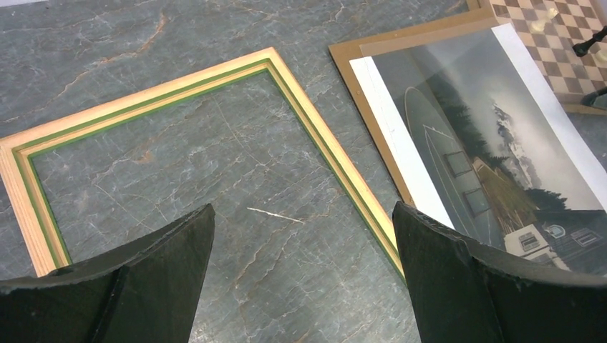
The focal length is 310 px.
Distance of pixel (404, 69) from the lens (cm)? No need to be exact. Approximately 47 centimetres.
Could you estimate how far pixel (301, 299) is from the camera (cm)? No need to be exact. Looks like 34 centimetres.
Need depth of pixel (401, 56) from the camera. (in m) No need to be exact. About 0.48 metres.
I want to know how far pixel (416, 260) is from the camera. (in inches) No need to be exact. 5 inches.
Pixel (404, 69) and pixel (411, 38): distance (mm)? About 64 millimetres.
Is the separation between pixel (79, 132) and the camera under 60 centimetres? yep
